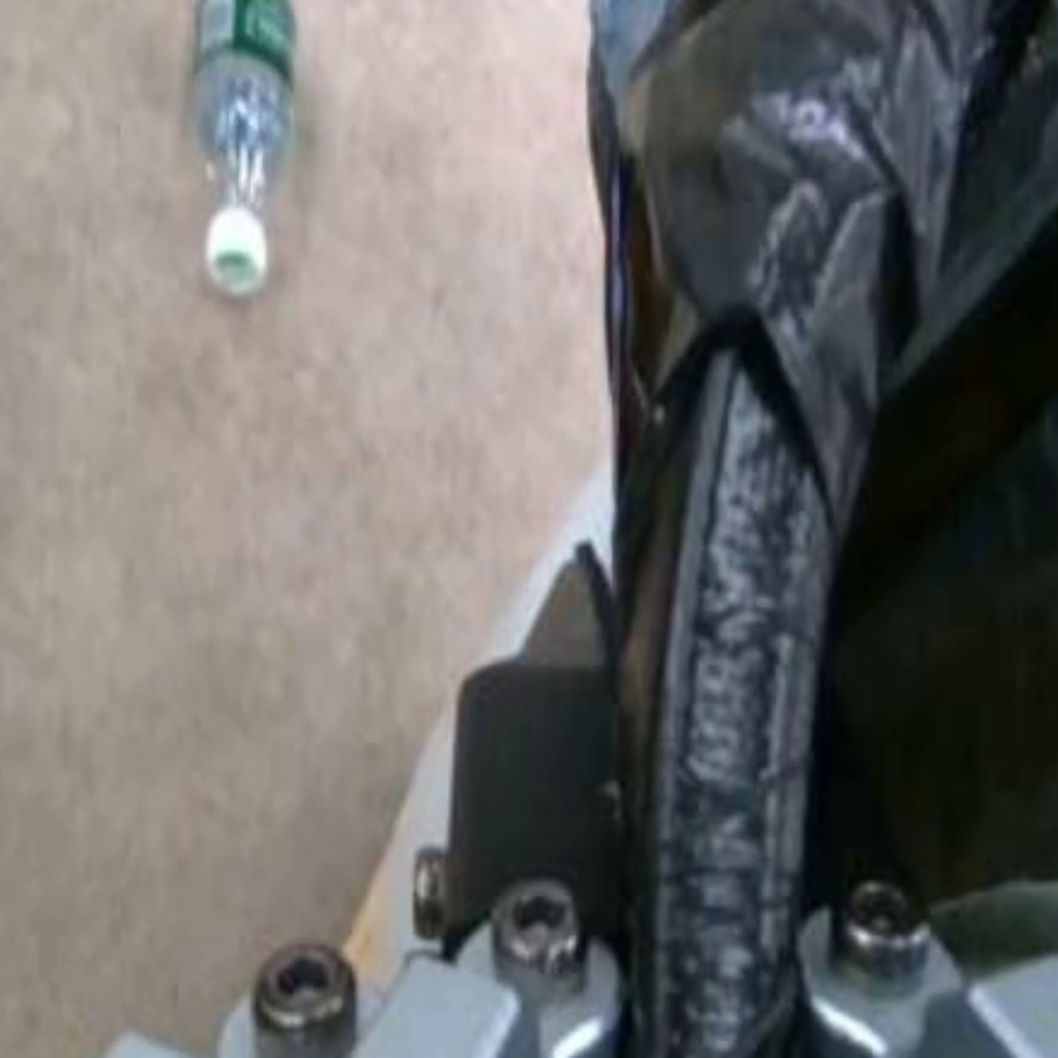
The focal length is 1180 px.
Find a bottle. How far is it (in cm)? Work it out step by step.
Position in the image: (249, 34)
Edge pixels: (197, 122), (290, 125)
Span in the image = sqrt((290 - 197)**2 + (125 - 122)**2) = 93 px
Real span ~ 5.3 cm
Distance from the camera = focal length * real span / span in the image = 1180 * 5.3 / 93 = 67.2 cm
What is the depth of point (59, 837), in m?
0.51
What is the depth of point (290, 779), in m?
0.57
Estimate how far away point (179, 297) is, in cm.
64.8
